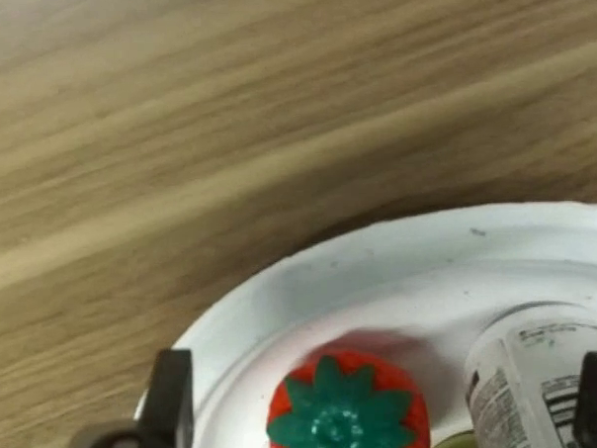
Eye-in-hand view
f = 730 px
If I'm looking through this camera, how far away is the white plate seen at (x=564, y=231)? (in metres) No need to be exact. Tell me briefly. Estimated at 0.18m.
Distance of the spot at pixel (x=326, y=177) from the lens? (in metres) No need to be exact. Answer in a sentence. The camera is 0.20m from the spot at pixel (x=326, y=177).
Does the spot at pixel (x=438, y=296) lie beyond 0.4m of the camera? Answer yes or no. No
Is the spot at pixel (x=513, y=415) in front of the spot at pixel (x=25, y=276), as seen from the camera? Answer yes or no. Yes
